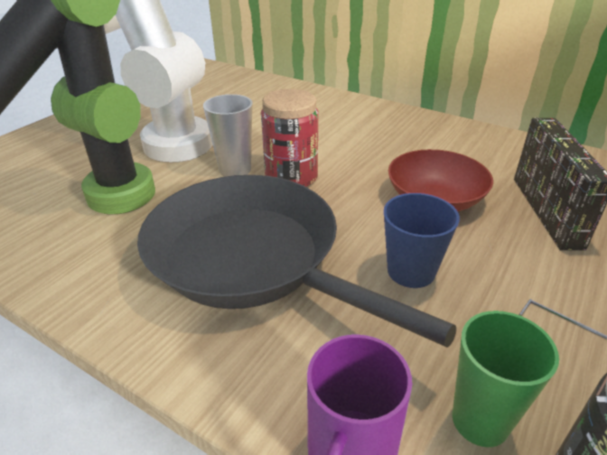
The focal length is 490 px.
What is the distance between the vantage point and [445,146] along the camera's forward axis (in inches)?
33.33

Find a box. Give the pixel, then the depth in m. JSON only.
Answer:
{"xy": [563, 183], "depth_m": 0.610}

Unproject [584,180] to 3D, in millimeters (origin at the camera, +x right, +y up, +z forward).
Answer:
(330, 55, 562)

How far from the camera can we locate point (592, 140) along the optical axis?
0.911 meters

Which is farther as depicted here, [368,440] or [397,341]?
[397,341]

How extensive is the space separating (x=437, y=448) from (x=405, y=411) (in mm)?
105

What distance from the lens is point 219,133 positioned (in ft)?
2.351

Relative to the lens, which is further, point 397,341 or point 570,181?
point 570,181

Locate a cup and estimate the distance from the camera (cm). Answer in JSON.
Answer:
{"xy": [230, 132], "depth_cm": 71.4}

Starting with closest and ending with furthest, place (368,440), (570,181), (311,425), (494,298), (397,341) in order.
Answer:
(368,440)
(311,425)
(397,341)
(494,298)
(570,181)

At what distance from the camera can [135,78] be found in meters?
0.742

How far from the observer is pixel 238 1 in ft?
3.877

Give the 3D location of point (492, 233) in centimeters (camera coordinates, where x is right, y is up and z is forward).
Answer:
(25.6, -0.8, 65.1)

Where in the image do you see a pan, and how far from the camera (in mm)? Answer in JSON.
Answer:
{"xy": [258, 249], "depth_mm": 624}

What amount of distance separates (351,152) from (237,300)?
0.409 m

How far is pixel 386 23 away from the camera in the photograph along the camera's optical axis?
101.1 cm

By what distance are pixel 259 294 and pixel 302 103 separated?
0.297m

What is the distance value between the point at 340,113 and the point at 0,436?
3.574 ft

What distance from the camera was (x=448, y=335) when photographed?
42.6 centimetres

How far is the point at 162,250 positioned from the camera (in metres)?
0.610
